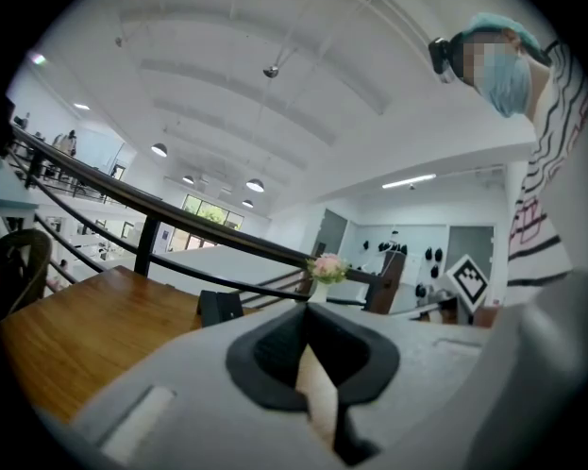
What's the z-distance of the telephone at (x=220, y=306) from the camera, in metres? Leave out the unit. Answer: 0.39
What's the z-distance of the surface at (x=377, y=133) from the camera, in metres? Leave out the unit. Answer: 1.86
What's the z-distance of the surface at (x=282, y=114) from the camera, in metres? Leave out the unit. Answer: 2.79
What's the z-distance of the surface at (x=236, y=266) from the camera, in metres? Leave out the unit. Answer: 2.04
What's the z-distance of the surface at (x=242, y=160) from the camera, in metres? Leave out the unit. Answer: 4.64
